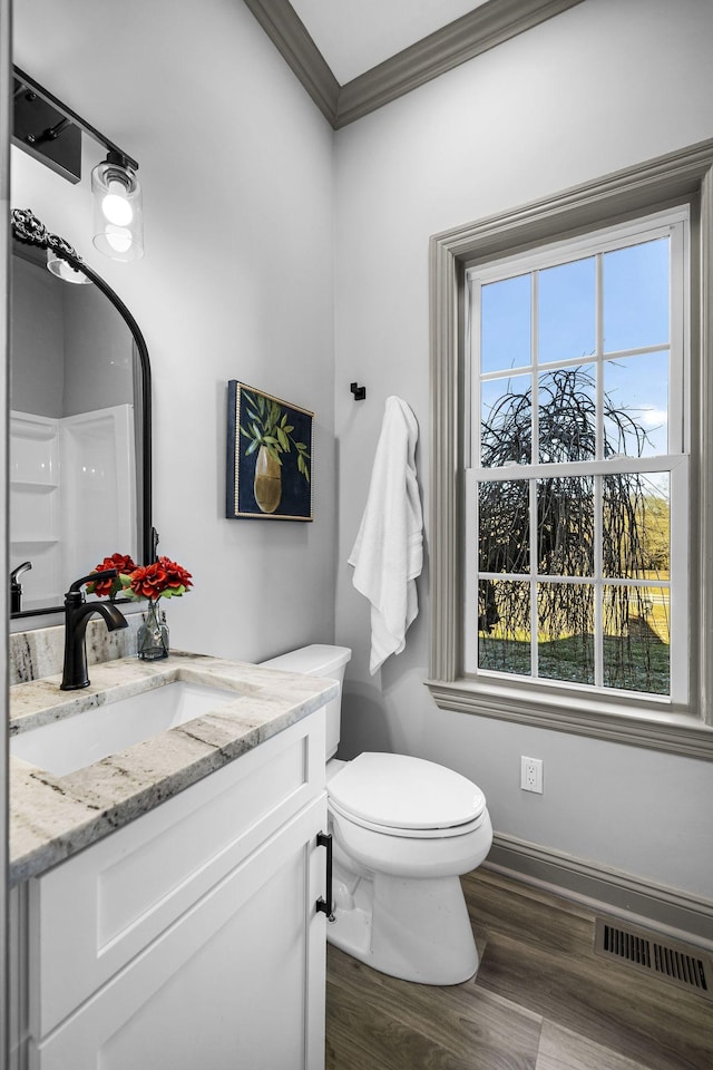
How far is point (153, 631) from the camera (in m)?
1.188
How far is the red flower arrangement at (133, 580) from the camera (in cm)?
111.9
